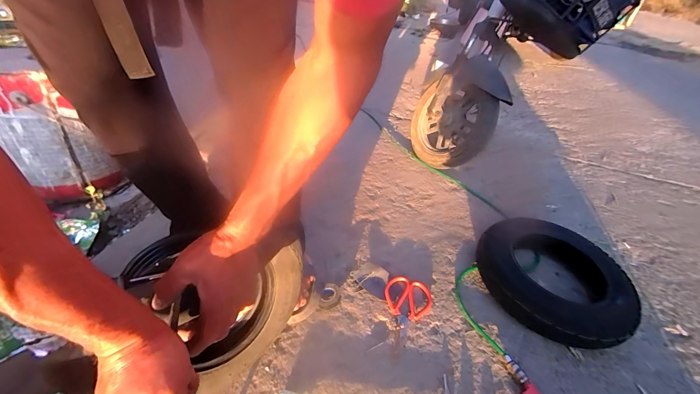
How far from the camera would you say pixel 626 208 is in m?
1.058

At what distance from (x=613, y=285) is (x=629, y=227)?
441mm

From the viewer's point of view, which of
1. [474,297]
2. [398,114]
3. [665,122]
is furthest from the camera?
[665,122]

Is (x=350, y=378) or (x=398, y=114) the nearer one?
(x=350, y=378)

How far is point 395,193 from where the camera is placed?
40.11 inches

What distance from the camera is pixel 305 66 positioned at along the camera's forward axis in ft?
1.049

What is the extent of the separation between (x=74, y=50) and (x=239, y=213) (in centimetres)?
29.3

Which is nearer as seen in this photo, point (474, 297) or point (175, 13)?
point (175, 13)

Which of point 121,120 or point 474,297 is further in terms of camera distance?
point 474,297

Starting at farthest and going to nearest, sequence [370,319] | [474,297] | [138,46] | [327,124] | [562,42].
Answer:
[562,42] > [474,297] > [370,319] > [138,46] > [327,124]

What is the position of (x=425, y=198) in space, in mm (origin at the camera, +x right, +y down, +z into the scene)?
(257, 6, 1010)

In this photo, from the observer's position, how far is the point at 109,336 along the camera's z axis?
231 mm

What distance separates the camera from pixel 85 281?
0.228 m

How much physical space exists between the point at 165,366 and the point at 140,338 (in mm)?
32

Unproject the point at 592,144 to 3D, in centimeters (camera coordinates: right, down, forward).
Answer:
(121.6, -26.1, 148.1)

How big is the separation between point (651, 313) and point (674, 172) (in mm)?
953

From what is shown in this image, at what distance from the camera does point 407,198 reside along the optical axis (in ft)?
3.317

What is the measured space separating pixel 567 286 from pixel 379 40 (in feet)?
2.610

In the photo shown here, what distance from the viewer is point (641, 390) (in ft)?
1.843

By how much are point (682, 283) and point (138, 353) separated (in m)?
1.176

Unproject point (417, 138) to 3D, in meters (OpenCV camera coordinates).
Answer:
(0.274, -0.236, 1.204)

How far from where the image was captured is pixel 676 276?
0.799 meters

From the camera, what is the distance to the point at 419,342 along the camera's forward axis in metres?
0.608
